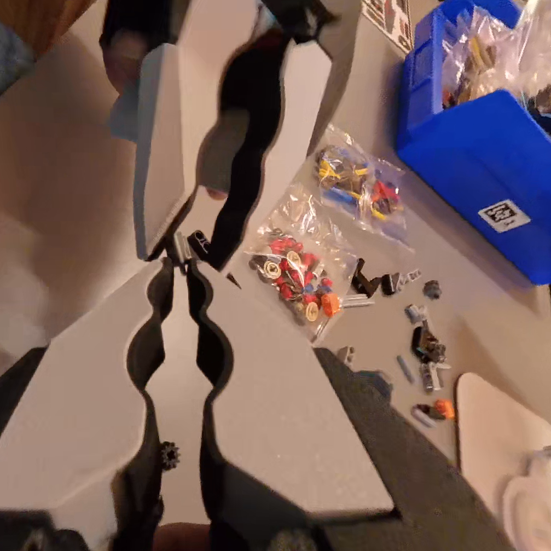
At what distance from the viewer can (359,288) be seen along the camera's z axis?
36.1cm

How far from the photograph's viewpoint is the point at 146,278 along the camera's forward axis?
113mm

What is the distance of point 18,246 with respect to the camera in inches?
7.50

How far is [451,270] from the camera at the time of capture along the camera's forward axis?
18.92 inches

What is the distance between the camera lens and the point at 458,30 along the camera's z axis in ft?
1.837

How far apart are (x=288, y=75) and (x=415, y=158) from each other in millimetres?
344

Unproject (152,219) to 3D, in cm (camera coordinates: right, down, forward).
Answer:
(-4.1, -1.8, 13.9)

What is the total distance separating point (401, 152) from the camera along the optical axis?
1.604 feet

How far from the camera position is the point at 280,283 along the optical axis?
30.1 cm

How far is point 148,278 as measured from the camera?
113mm

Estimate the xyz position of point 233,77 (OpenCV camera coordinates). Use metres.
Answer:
(-0.020, -0.082, 0.191)

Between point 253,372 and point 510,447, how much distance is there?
0.409 m
